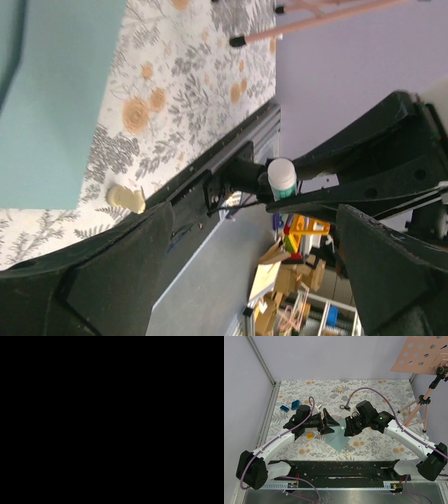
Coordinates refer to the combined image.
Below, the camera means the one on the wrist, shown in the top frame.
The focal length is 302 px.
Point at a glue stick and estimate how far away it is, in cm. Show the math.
Pixel: (282, 179)
Endpoints: (269, 182), (295, 173)
Apparent size = √((295 − 269)² + (182 − 173)²) = 28 px
Actual size ≈ 1.9 cm
Distance = focal length × actual size / apparent size = 302 × 1.9 / 28 = 20.5 cm
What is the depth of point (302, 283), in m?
3.513
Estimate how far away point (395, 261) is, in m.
0.084
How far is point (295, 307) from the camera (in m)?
4.039
